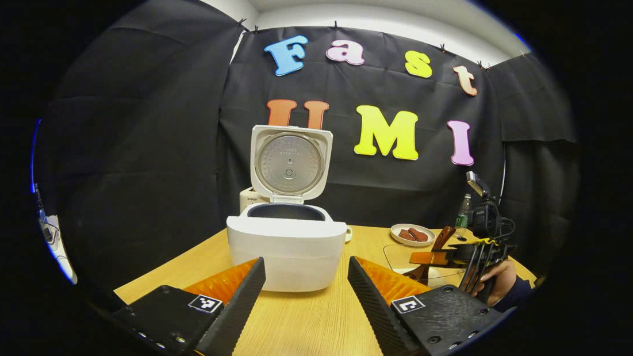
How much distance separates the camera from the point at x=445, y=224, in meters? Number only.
0.797
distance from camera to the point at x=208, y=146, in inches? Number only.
30.2
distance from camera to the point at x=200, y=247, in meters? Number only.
0.428
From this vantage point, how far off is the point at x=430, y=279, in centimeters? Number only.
33.3
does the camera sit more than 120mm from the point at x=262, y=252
yes
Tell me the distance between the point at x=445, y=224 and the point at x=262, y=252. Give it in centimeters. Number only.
97.1
